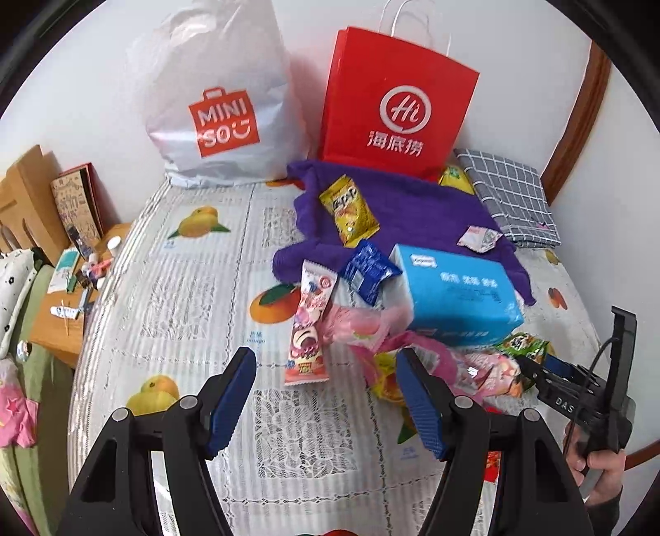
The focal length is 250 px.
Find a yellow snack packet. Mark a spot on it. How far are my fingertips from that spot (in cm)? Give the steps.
Where the fingertips would meet: pixel (325, 352), depth: about 13.1 cm
Yellow snack packet: pixel (342, 200), depth: about 29.4 cm
Forward = object depth - fingertip depth = 29.4 - 13.1 = 16.3 cm
Right of the fingertips: about 2.0 cm
Down from the fingertips: about -13.9 cm
Total distance = sqrt(forward^2 + right^2 + down^2) = sqrt(16.3^2 + 2.0^2 + (-13.9)^2) = 21.5 cm
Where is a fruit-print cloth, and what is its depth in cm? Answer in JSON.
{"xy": [317, 458], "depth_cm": 16.6}
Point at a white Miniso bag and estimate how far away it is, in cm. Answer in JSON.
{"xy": [223, 118], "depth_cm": 27.0}
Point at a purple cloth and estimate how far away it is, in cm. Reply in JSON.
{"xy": [418, 212], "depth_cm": 38.9}
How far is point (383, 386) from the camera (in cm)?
18.3
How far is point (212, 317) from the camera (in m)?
0.227
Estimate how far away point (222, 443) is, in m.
0.065
